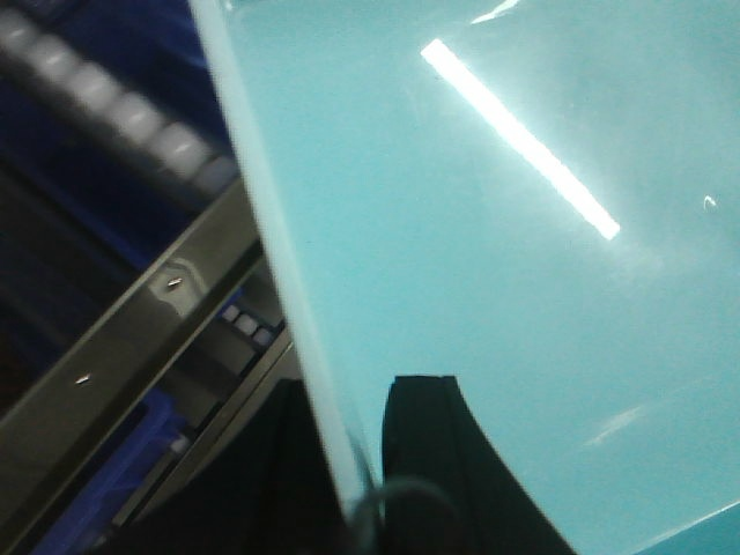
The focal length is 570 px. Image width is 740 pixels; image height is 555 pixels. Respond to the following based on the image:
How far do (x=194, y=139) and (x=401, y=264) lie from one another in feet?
0.80

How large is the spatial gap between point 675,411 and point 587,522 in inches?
1.88

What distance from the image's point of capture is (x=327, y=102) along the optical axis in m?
0.20

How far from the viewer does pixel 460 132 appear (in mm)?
202

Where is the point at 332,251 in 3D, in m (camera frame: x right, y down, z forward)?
(-0.008, 0.000, 0.191)

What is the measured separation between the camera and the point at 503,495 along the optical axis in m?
0.07

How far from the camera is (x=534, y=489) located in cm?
18.5

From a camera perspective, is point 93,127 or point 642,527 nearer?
point 642,527

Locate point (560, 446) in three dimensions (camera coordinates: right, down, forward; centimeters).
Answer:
(6.7, 6.4, 18.9)

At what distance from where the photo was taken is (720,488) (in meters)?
0.20

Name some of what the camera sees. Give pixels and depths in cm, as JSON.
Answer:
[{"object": "metal bar", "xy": [127, 337], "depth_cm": 32.1}]

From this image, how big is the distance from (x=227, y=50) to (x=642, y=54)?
155mm

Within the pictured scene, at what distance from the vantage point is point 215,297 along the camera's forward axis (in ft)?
1.17

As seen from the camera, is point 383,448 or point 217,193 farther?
point 217,193

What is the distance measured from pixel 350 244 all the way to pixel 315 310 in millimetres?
27

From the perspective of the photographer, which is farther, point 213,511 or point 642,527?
point 642,527

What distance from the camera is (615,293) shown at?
7.90 inches

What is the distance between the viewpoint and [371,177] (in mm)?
195
